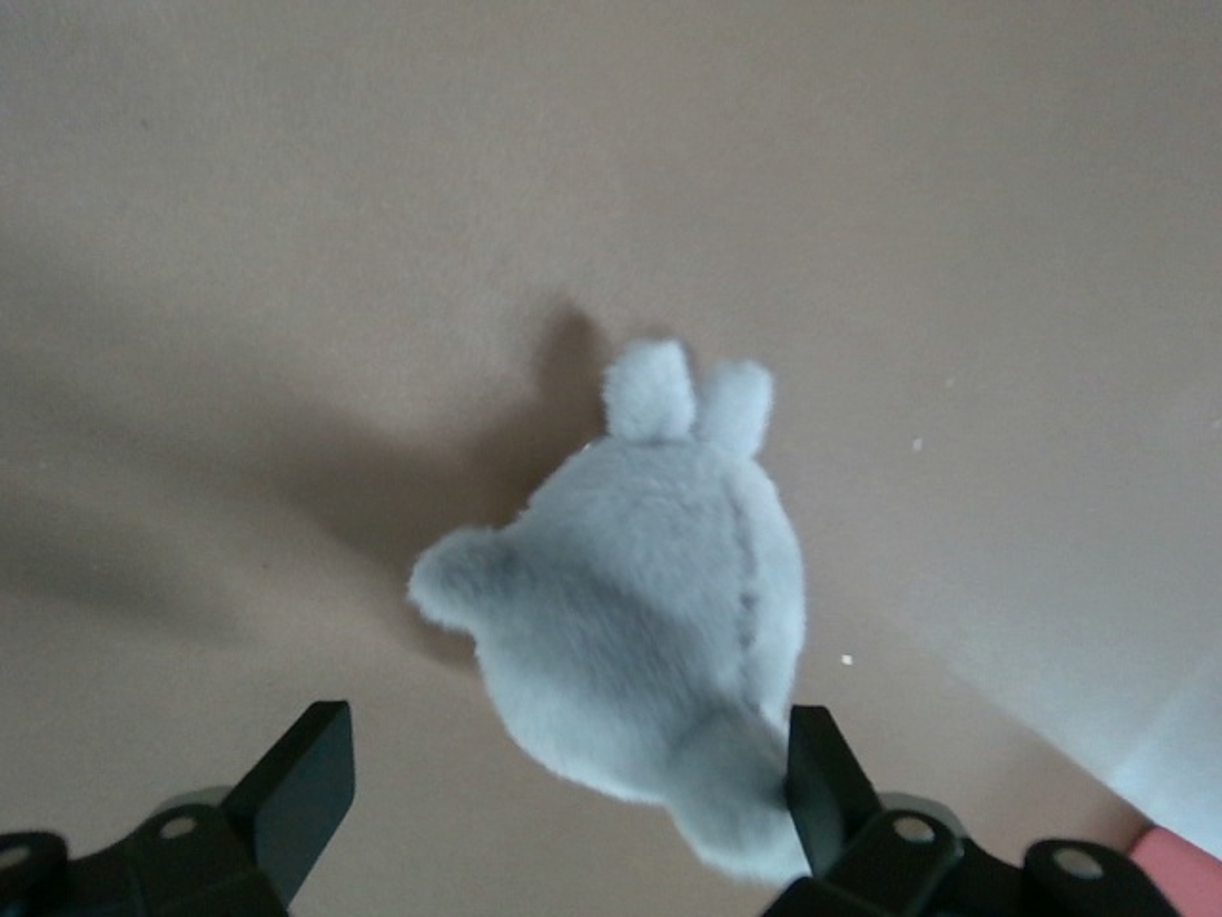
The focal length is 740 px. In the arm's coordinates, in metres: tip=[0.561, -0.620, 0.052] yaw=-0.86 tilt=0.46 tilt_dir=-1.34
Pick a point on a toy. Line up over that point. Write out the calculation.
Toy: at (640, 612)
Going straight down, the gripper lands at: (570, 746)
Offset right in the image ≈ 0.015 m
Offset up in the image ≈ 0.032 m
Image right, in the arm's axes = (cos(yaw), sin(yaw)) = (cos(-0.86), sin(-0.86)) = (0.652, -0.758)
Image up, in the arm's axes = (-sin(yaw), cos(yaw)) = (0.758, 0.652)
Move = offset right · image right + offset up · image up = 0.015 · (0.652, -0.758) + 0.032 · (0.758, 0.652) = (0.034, 0.009) m
Goal = tip + move = (0.561, -0.620) + (0.034, 0.009) = (0.595, -0.611) m
Distance to move = √(0.034² + 0.009²) = 0.035 m
Already lined up (within 0.02 m)? 0.035 ≥ 0.02, so no
